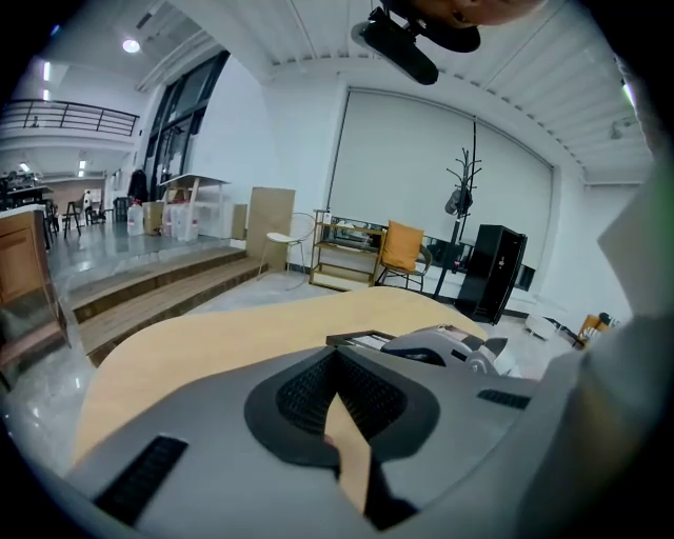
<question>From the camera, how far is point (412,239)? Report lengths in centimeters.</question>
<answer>158.8cm, roughly.</answer>
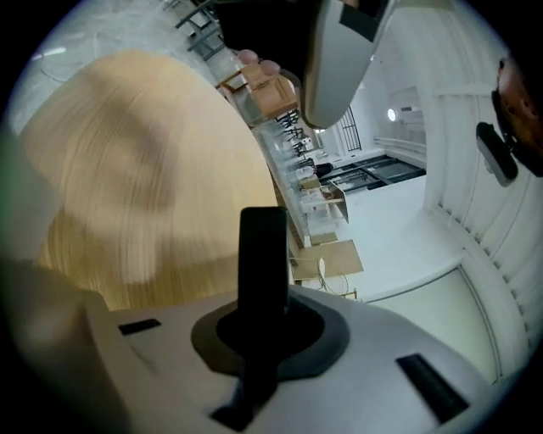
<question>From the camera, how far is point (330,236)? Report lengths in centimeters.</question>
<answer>224.1cm, roughly.</answer>
